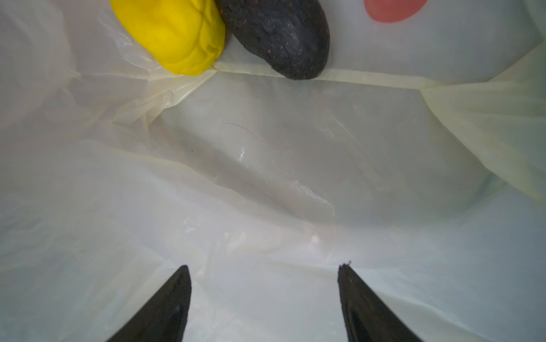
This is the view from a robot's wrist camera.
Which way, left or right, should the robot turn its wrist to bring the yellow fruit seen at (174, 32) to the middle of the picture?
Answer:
left
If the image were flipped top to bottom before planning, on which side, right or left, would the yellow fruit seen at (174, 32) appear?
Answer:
left
